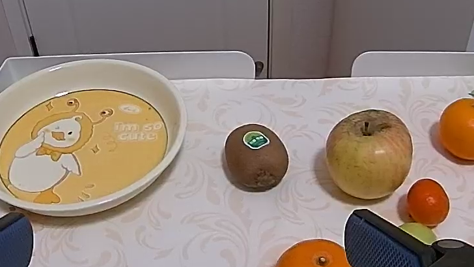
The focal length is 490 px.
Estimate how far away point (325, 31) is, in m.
1.47
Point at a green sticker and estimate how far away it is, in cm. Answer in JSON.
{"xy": [256, 140], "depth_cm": 39.6}
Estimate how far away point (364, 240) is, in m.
0.13
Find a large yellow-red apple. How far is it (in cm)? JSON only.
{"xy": [370, 153], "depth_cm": 34.9}
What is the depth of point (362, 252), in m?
0.13
